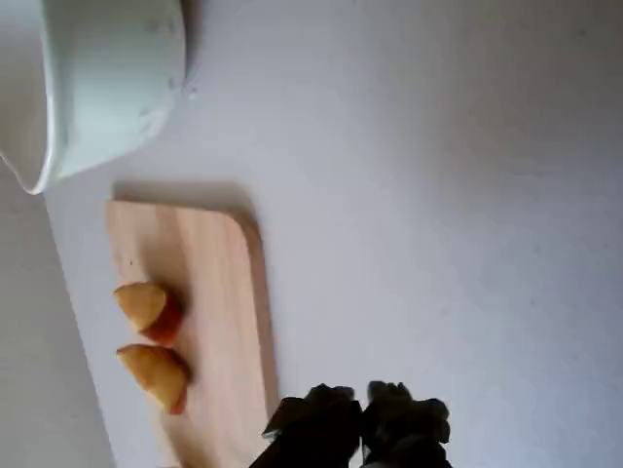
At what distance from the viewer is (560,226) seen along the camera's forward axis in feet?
0.280

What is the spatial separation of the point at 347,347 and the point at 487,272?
65 millimetres

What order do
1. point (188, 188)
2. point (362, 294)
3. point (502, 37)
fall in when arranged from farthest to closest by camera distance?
1. point (188, 188)
2. point (362, 294)
3. point (502, 37)

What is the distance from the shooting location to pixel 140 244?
0.713 ft

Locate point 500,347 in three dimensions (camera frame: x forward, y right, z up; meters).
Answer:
(0.103, 0.066, -0.028)

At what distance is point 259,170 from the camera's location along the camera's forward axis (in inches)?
5.78

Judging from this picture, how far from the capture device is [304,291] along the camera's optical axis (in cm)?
15.0

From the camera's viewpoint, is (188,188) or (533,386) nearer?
(533,386)

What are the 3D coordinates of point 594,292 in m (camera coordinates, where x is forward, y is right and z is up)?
(0.084, 0.078, -0.009)

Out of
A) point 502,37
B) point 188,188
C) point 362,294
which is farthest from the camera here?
point 188,188

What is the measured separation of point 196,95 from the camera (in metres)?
0.159

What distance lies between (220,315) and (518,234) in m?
0.138

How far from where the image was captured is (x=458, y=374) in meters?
0.115

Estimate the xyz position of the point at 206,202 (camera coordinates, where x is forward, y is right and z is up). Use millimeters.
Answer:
(177, -41, 28)

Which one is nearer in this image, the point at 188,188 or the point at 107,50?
the point at 107,50

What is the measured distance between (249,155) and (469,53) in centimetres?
8.8

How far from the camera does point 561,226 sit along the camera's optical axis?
8.5 centimetres

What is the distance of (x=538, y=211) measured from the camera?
87 millimetres

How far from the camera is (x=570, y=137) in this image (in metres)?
0.079

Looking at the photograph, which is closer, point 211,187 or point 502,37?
point 502,37

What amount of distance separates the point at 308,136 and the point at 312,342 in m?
0.090
